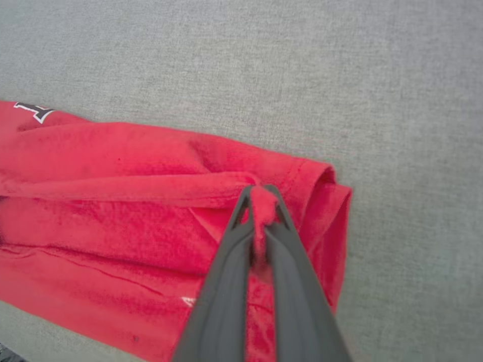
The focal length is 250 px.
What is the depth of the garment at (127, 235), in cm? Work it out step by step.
Actual size ≈ 15.4 cm
Edges: (105, 342), (150, 126)
Size in the image = √((150 − 105)² + (342 − 126)²) = 221 px
Depth = focal length × actual size / size in the image = 250 × 15.4 / 221 = 17.4 cm
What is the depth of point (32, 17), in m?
0.261
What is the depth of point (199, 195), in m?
0.142
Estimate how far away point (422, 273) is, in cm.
13.0
